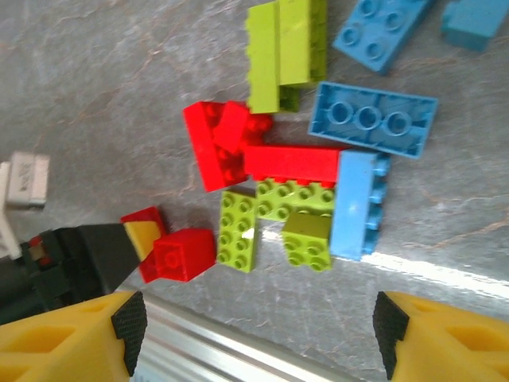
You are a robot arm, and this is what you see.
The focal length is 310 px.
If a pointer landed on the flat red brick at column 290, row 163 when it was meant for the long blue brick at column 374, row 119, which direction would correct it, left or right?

right

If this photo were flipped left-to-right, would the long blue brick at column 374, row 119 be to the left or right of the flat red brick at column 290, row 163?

left

